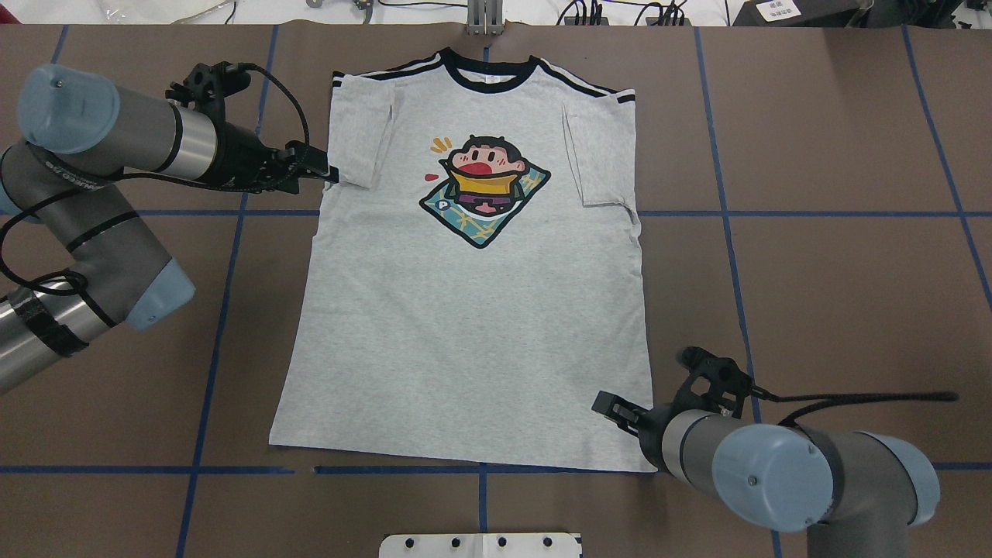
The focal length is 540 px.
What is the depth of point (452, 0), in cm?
120.5
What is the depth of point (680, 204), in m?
0.908
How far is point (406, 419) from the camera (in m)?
0.777
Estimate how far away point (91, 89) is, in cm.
47.9
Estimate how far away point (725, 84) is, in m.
0.994
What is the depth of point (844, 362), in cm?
82.0
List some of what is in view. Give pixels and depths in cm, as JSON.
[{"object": "aluminium frame post", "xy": [484, 16], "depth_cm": 98.7}]
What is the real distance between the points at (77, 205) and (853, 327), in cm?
102.1
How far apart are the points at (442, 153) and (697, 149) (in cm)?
44.6
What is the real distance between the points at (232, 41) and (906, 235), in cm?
124.3
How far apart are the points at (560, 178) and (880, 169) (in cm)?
55.5
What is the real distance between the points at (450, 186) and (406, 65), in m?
0.271
